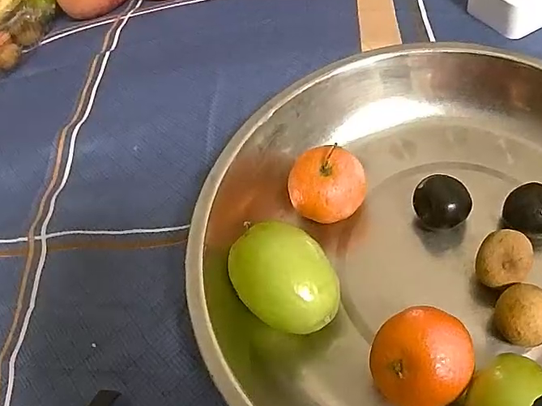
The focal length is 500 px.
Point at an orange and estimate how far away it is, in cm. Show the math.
Position in the image: (422, 350)
Endpoints: (369, 359), (474, 359)
Size in pixels = 474 - 369 = 105 px
Real size ≈ 3.8 cm
Distance = focal length * real size / size in pixels = 500 * 3.8 / 105 = 18.1 cm
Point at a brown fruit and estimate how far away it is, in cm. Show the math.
Position in the image: (503, 258)
Endpoints: (504, 229), (504, 286)
Size in pixels = 286 - 229 = 57 px
Real size ≈ 2.4 cm
Distance = focal length * real size / size in pixels = 500 * 2.4 / 57 = 21.1 cm
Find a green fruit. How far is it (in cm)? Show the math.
Position in the image: (283, 276)
Endpoints: (242, 235), (329, 322)
Size in pixels = sqrt((329 - 242)^2 + (322 - 235)^2) = 123 px
Real size ≈ 5.0 cm
Distance = focal length * real size / size in pixels = 500 * 5.0 / 123 = 20.3 cm
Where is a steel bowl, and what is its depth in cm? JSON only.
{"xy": [490, 119], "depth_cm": 25.7}
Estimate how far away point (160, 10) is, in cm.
36.0
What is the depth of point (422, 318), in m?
0.176
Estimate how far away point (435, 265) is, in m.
0.224
